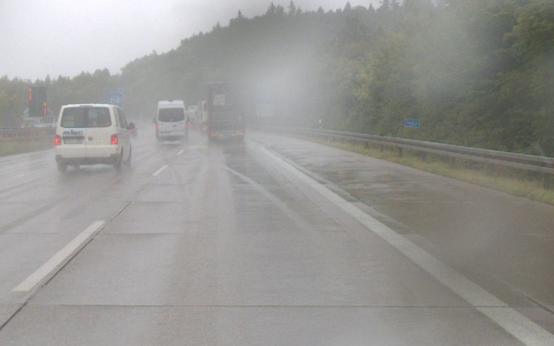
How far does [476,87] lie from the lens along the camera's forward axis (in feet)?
139

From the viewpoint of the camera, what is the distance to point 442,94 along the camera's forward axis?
156 ft

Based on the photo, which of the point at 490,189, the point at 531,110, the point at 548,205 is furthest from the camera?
the point at 531,110

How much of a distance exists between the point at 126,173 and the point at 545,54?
47.1 feet

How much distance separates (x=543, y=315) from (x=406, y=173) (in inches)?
1111

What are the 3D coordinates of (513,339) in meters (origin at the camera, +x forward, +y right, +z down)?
(7.22, 1.70, 1.13)

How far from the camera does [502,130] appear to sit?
36.5 meters

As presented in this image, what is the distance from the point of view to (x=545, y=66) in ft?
121

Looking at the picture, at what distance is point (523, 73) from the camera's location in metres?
36.9

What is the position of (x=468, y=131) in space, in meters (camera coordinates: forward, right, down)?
(41.89, 8.08, -1.71)

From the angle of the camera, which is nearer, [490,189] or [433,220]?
[490,189]

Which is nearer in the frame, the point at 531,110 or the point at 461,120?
the point at 531,110

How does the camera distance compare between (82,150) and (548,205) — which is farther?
(82,150)

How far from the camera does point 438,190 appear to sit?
3619cm

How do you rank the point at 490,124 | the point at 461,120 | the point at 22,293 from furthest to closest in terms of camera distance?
the point at 461,120 → the point at 490,124 → the point at 22,293

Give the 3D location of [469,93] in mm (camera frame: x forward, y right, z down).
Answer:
(38941, 7561, -2986)

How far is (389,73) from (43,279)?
5392 centimetres

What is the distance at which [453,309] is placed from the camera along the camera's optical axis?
26.6 ft

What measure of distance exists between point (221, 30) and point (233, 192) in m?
10.5

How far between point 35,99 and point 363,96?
2292 cm

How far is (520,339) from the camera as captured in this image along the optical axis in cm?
728

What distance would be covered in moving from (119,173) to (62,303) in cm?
1878

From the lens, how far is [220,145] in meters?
66.9
